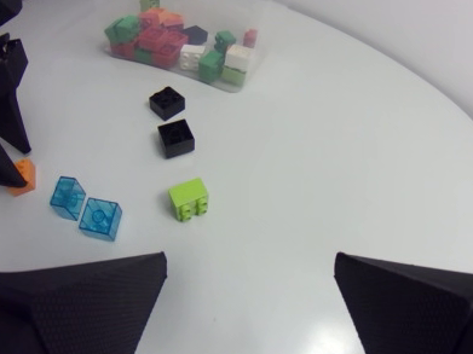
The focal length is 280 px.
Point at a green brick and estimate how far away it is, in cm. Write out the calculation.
Position in the image: (188, 195)
Endpoints: (172, 206), (207, 193)
Apparent size = √((207 - 172)² + (206 - 193)²) = 37 px
Physical size ≈ 3.3 cm
Depth = focal length · physical size / apparent size = 280 · 3.3 / 37 = 25.0 cm
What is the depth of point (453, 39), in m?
0.407
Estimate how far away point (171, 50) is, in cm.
31.6
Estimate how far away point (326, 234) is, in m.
0.272
